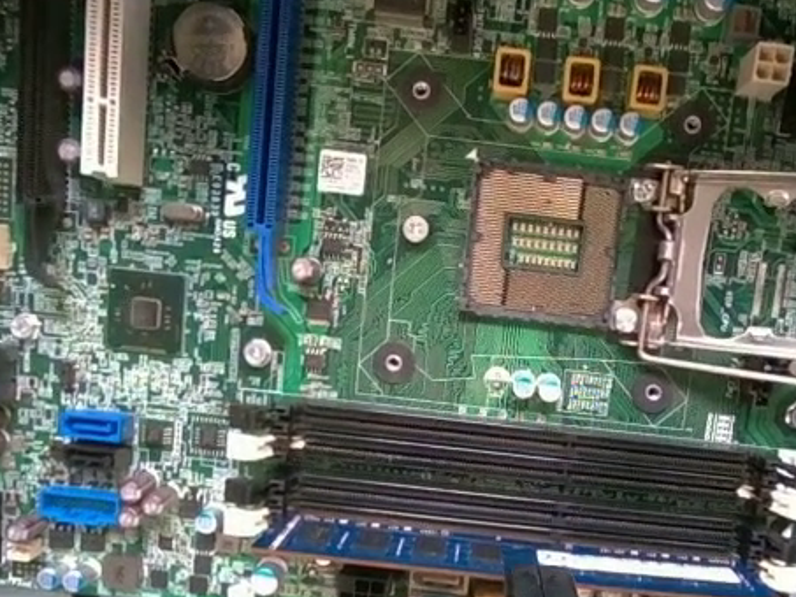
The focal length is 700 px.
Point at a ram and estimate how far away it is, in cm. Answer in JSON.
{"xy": [382, 545], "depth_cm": 18.7}
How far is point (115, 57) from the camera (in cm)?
17.4
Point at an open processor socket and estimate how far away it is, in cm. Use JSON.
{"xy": [540, 237], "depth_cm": 19.4}
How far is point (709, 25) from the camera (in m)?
0.186
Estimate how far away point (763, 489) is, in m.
0.194
